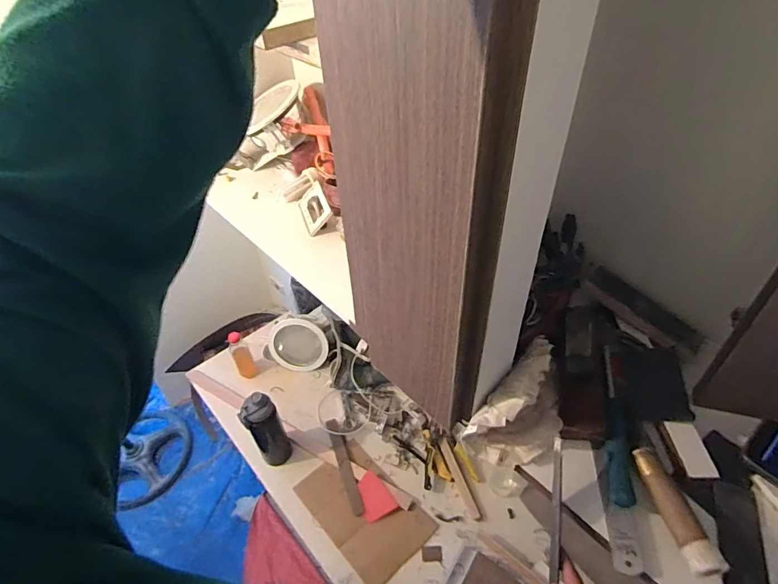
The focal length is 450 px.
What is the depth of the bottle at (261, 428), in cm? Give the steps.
Opposite edges: (247, 396), (287, 461)
Physical size ≈ 19.3 cm
Size in pixels = sqrt((287 - 247)^2 + (461 - 396)^2) = 76 px
Depth = focal length * physical size / size in pixels = 450 * 19.3 / 76 = 114.3 cm
